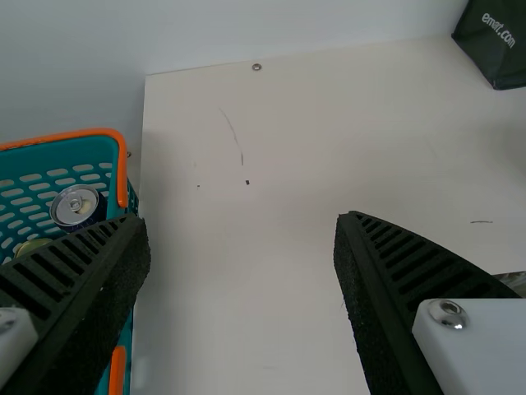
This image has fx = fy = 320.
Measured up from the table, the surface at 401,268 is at 23.2cm.
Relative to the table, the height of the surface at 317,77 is 0.0cm.
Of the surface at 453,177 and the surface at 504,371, the surface at 504,371 is higher.
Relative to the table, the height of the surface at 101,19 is 9.0cm.
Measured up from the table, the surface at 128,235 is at 22.6cm.
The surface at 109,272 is 23.6cm above the table.
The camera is 31.9cm above the table.
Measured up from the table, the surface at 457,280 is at 23.7cm.
